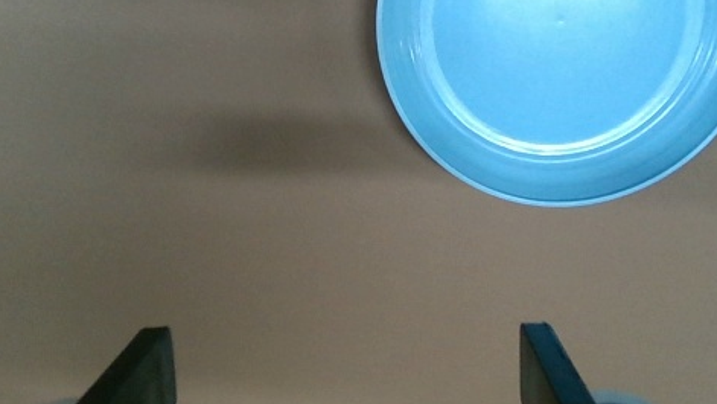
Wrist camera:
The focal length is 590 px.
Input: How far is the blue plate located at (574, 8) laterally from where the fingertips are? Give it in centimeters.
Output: Estimate: 11.1 cm to the right.
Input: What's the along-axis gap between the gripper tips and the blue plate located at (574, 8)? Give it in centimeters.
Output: Roughly 15.7 cm ahead of the tips.
